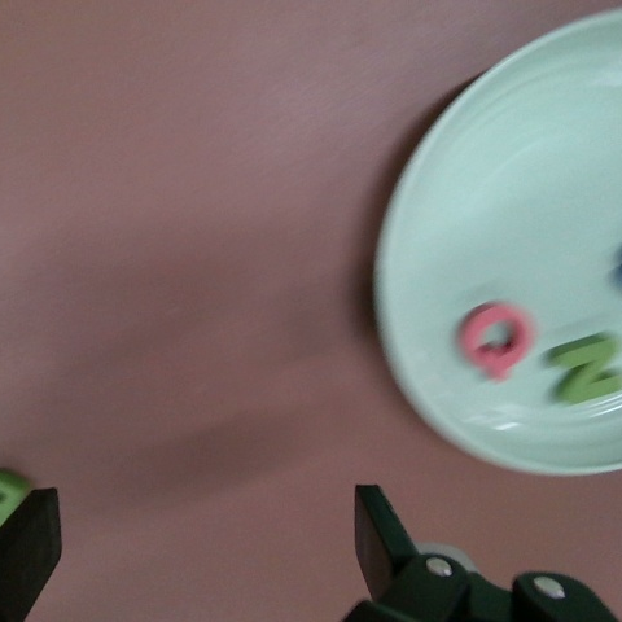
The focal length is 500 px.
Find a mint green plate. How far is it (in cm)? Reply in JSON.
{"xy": [509, 195], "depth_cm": 22.7}
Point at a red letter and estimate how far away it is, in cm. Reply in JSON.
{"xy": [496, 340], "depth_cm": 24.2}
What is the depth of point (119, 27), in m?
0.213
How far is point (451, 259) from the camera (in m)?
0.233
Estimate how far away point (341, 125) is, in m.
0.222
